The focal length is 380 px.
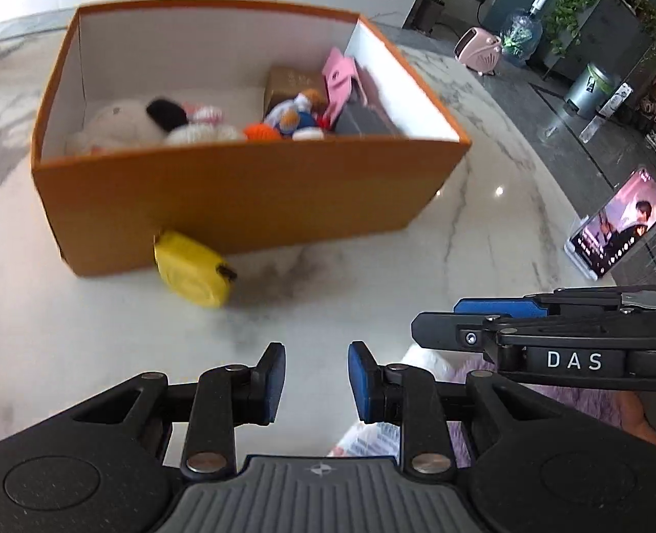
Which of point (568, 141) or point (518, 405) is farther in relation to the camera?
point (568, 141)

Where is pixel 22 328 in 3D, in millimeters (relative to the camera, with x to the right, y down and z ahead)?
(-210, 44, 199)

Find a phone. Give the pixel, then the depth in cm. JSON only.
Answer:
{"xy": [619, 226], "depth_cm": 38.2}

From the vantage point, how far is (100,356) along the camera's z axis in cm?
21.4

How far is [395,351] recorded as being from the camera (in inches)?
11.35

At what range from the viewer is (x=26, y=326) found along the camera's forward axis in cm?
20.1

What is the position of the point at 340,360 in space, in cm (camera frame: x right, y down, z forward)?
(0.9, 6.8, 27.0)

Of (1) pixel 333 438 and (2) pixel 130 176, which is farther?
(1) pixel 333 438

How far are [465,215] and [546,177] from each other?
25.5 cm

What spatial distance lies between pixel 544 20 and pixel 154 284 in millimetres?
2933

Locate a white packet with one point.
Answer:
(371, 435)

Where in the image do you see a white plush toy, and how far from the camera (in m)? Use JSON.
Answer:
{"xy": [125, 126], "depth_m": 0.220}

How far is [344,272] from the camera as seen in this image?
0.310 m

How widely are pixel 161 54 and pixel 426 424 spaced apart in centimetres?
37.5

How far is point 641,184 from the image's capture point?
0.354 m

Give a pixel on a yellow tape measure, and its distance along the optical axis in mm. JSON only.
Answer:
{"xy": [194, 272], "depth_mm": 212}

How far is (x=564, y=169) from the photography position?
157.8 centimetres

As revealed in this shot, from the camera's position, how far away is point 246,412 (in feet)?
0.318

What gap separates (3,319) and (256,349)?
0.190m

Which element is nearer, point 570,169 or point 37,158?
point 37,158

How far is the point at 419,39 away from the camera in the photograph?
174.3cm

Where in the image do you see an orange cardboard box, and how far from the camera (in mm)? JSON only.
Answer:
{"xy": [242, 195], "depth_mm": 213}
